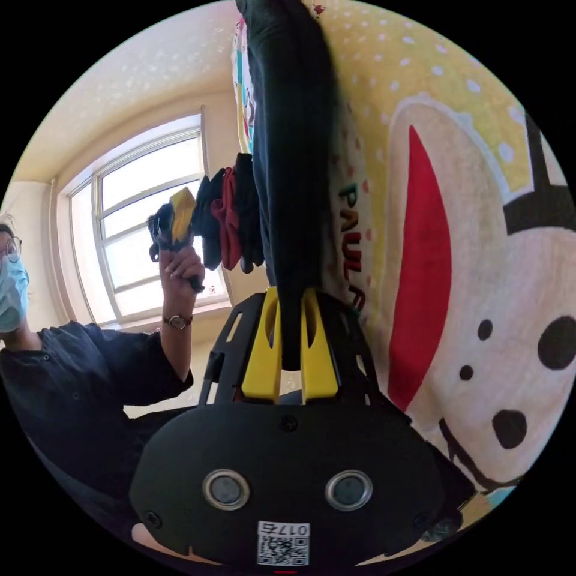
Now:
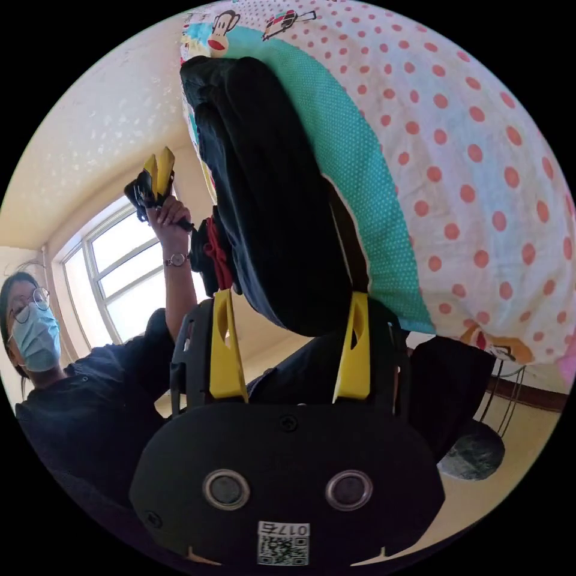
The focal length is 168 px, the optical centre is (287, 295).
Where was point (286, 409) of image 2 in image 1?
on the gripper
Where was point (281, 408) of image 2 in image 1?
on the gripper
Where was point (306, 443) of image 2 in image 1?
on the gripper
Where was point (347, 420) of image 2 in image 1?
on the gripper
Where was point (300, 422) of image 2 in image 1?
on the gripper
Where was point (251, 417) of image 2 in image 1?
on the gripper
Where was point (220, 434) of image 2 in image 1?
on the gripper
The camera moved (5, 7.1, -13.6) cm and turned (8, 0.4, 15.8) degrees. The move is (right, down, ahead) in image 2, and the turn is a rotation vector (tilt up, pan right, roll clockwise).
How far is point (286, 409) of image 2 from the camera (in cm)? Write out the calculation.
Match in image 1: it moves with the camera, so can't triangulate
Estimated depth ≈ 4.8 cm
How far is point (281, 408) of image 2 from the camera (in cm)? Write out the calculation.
Match in image 1: it moves with the camera, so can't triangulate
Estimated depth ≈ 4.9 cm
